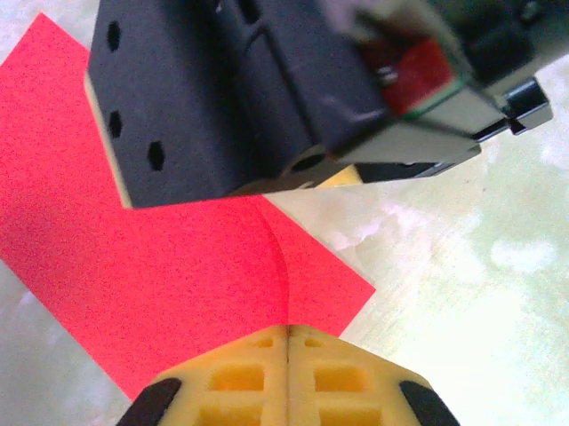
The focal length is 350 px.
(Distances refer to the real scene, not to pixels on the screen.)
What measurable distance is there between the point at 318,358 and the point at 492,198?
121mm

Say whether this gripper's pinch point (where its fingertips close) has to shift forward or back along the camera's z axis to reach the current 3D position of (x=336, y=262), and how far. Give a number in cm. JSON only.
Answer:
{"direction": "forward", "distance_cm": 5.4}

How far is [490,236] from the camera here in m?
0.15

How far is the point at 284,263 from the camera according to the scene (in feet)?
0.49

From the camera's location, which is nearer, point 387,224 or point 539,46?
point 539,46

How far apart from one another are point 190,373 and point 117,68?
61mm

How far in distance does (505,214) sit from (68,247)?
19.5 centimetres

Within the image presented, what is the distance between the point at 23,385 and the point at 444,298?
0.18m

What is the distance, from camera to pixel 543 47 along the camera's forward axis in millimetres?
49

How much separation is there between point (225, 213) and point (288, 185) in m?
0.10

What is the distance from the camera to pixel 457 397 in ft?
0.45

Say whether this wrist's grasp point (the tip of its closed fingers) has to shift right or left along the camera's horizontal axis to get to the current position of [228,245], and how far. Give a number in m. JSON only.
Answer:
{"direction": "left", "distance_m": 0.025}

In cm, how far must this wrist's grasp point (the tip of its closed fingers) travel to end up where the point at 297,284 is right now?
5.3

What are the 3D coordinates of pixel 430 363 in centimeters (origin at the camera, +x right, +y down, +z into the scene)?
(5.9, 6.0, 13.9)

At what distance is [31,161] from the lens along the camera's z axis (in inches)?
6.59

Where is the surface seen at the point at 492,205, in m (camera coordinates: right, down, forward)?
(0.091, -0.003, 0.151)

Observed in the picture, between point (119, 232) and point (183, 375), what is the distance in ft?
0.36

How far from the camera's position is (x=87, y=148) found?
0.17 meters

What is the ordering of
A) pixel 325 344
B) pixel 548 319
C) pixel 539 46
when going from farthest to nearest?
pixel 548 319 > pixel 325 344 > pixel 539 46

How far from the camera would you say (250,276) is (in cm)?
15.0

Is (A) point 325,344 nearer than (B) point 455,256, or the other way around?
(A) point 325,344

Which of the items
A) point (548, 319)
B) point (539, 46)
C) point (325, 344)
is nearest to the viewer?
point (539, 46)

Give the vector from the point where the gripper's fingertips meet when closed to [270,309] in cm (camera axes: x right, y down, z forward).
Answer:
(-0.7, 1.1, 5.2)

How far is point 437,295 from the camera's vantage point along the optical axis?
0.473 feet

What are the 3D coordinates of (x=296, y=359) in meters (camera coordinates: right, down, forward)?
(0.002, 0.030, 0.071)

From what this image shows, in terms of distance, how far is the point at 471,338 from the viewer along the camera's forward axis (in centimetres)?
14.0

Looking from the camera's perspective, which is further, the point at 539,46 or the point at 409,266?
the point at 409,266
